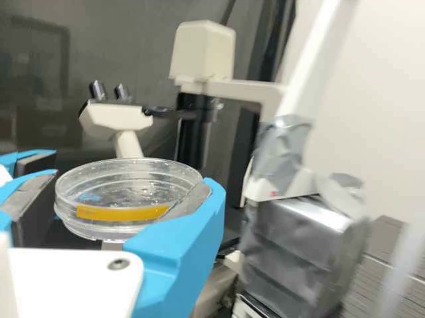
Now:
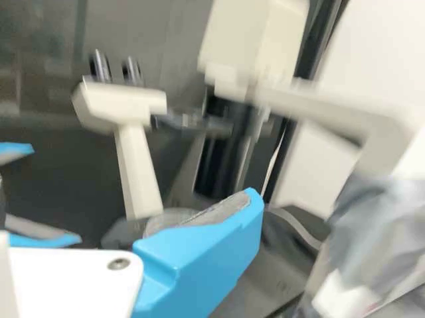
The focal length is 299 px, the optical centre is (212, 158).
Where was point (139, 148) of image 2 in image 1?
[131, 145]
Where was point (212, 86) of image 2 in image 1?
[180, 86]
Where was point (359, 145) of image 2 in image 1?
[262, 107]
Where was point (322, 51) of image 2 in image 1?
[276, 66]
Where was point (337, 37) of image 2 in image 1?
[287, 53]
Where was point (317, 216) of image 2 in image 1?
hidden
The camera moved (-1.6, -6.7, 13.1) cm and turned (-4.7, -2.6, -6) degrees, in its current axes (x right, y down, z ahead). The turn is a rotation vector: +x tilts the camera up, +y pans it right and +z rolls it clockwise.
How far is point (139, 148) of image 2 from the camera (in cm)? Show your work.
In image 1: (131, 145)
Lens distortion: small
Without the rotation = (131, 145) rotated by (4.7, 2.6, 6) degrees = (148, 113)
Parallax in y = 113 - 148 = -35 px
Pixels from centre = 113 - 158 = -45 px
Depth = (focal length * move down - pixels from centre * move ahead) / parallax = (299 * (-6.7) - (-45) * 13.1) / (-35) = (-2003.3 - (-589.5)) / (-35) = -1413.8 / (-35) = 40.4 cm
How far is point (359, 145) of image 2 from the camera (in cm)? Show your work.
In image 1: (262, 107)
Lens distortion: small
Without the rotation = (262, 107) rotated by (4.7, 2.6, 6) degrees = (284, 87)
Parallax in x = 284 - 359 = -75 px
Pixels from centre = 284 - 212 = 72 px
Depth = (focal length * move right - pixels from centre * move ahead) / parallax = (299 * (-1.6) - 72 * 13.1) / (-75) = (-478.4 - 943.2) / (-75) = -1421.6 / (-75) = 19.0 cm
